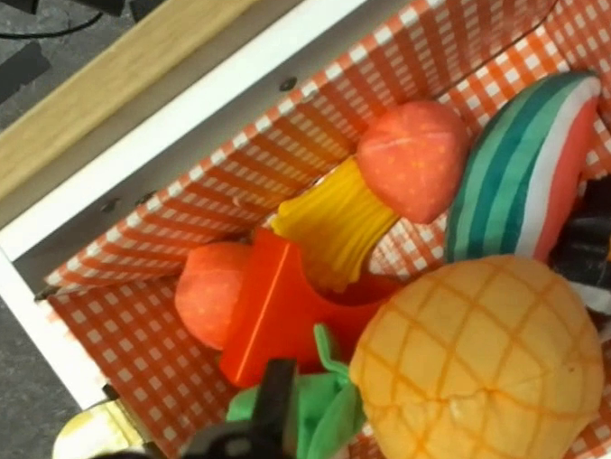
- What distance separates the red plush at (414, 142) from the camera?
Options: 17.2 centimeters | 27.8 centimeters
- 27.8 centimeters
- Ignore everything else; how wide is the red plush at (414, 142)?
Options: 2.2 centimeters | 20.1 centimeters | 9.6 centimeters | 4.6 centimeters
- 4.6 centimeters
